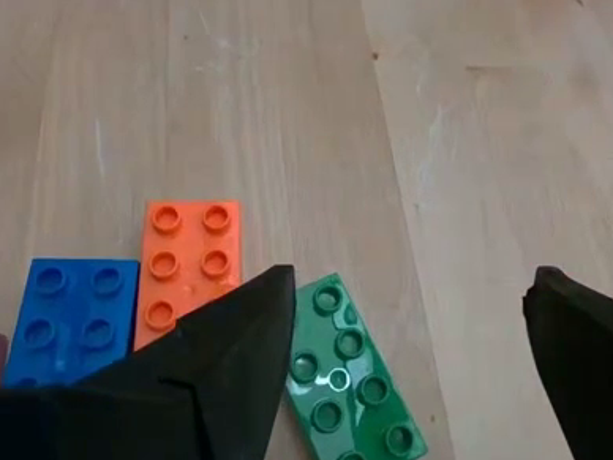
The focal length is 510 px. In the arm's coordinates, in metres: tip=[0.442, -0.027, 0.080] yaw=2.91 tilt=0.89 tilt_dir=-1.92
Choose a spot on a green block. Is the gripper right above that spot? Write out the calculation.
Green block: pixel (345, 373)
Spot straight below the gripper: (367, 354)
Offset right in the image ≈ -0.007 m
Offset up in the image ≈ -0.007 m
Image right, in the arm's axes = (cos(yaw), sin(yaw)) = (cos(2.91), sin(2.91)) = (-0.973, 0.230)
Image up, in the arm's axes = (-sin(yaw), cos(yaw)) = (-0.230, -0.973)
Move = offset right × image right + offset up × image up = -0.007 × (-0.973, 0.230) + (-0.007) × (-0.230, -0.973) = (0.008, 0.005) m
New position = tip + move = (0.442, -0.027) + (0.008, 0.005) = (0.450, -0.022) m
Distance to move = √(0.008² + 0.005²) = 0.009 m
Lined up (within 0.02 m)? 0.009 < 0.02, so yes
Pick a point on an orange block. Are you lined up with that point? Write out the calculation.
Orange block: pixel (188, 271)
Spot straight below the gripper: (367, 354)
Offset right in the image ≈ -0.059 m
Offset up in the image ≈ 0.023 m
Image right, in the arm's axes = (cos(yaw), sin(yaw)) = (cos(2.91), sin(2.91)) = (-0.973, 0.230)
Image up, in the arm's axes = (-sin(yaw), cos(yaw)) = (-0.230, -0.973)
Move = offset right × image right + offset up × image up = -0.059 × (-0.973, 0.230) + 0.023 × (-0.230, -0.973) = (0.052, -0.036) m
New position = tip + move = (0.442, -0.027) + (0.052, -0.036) = (0.494, -0.063) m
Distance to move = √(0.052² + (-0.036)²) = 0.063 m
Lined up (within 0.02 m)? 0.063 ≥ 0.02, so no
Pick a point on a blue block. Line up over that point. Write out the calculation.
Blue block: pixel (73, 323)
Spot straight below the gripper: (367, 354)
Offset right in the image ≈ -0.089 m
Offset up in the image ≈ 0.005 m
Image right, in the arm's axes = (cos(yaw), sin(yaw)) = (cos(2.91), sin(2.91)) = (-0.973, 0.230)
Image up, in the arm's axes = (-sin(yaw), cos(yaw)) = (-0.230, -0.973)
Move = offset right × image right + offset up × image up = -0.089 × (-0.973, 0.230) + 0.005 × (-0.230, -0.973) = (0.085, -0.025) m
New position = tip + move = (0.442, -0.027) + (0.085, -0.025) = (0.527, -0.052) m
Distance to move = √(0.085² + (-0.025)²) = 0.089 m
Lined up before the move (within 0.02 m)? 0.089 ≥ 0.02, so no
